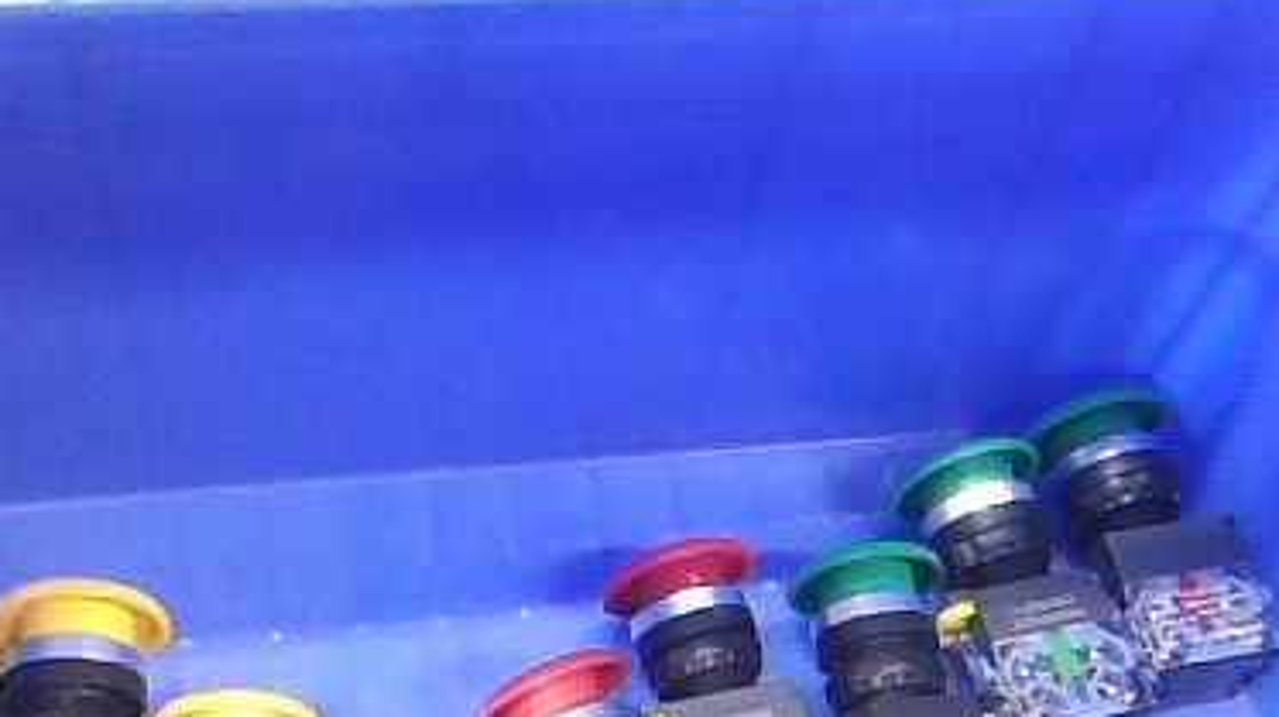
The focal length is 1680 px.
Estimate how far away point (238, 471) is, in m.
0.422
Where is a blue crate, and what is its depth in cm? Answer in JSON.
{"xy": [351, 320], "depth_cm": 37.8}
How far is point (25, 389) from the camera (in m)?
0.381
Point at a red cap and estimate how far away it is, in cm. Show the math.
Location: (708, 560)
Edges: (604, 592), (752, 548)
Size in pixels = √((752 - 604)² + (592 - 548)²) = 154 px
True size ≈ 3.6 cm
Distance from the camera = focal length · true size / size in pixels = 1680 · 3.6 / 154 = 39.3 cm
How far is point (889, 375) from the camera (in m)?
0.432
